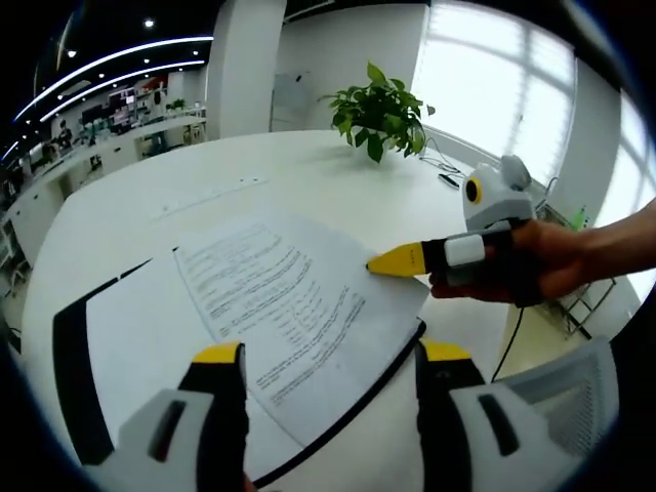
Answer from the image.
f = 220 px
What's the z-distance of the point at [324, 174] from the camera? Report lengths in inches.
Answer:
22.8 in.
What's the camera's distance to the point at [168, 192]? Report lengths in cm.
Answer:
40.8 cm.
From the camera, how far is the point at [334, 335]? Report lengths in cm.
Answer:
20.6 cm.
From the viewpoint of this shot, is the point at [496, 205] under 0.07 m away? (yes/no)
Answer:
No.
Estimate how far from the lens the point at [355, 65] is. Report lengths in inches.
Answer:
77.0 in.
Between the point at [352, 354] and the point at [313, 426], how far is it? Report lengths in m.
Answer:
0.082 m.
